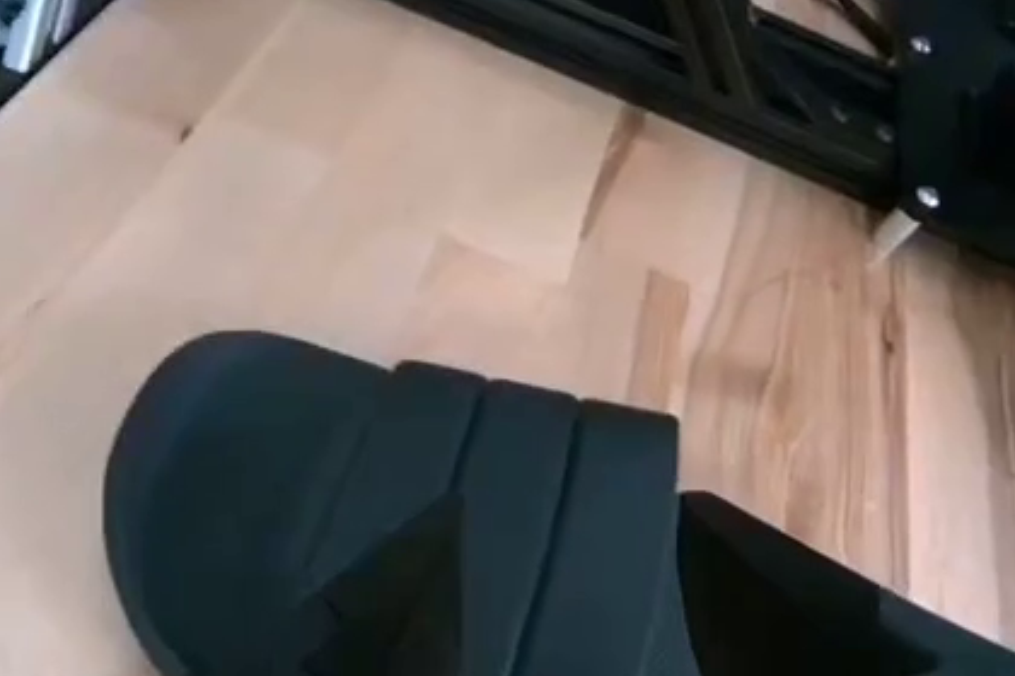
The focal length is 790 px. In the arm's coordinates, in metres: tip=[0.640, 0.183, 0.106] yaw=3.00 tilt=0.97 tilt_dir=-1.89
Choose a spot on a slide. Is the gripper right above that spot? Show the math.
Slide: pixel (528, 515)
Spot straight below the gripper: (507, 611)
Offset right in the picture ~ 0.003 m
Offset up in the picture ~ 0.019 m
Picture right, in the arm's axes = (cos(yaw), sin(yaw)) = (cos(3.00), sin(3.00)) = (-0.990, 0.141)
Picture up, in the arm's axes = (-sin(yaw), cos(yaw)) = (-0.141, -0.990)
Move = offset right * picture right + offset up * picture up = 0.003 * (-0.990, 0.141) + 0.019 * (-0.141, -0.990) = (-0.006, -0.018) m
New position = tip + move = (0.640, 0.183) + (-0.006, -0.018) = (0.634, 0.165) m
Distance to move = sqrt((-0.006)**2 + (-0.018)**2) = 0.019 m
Lined up (within 0.02 m)? 0.019 < 0.02, so yes
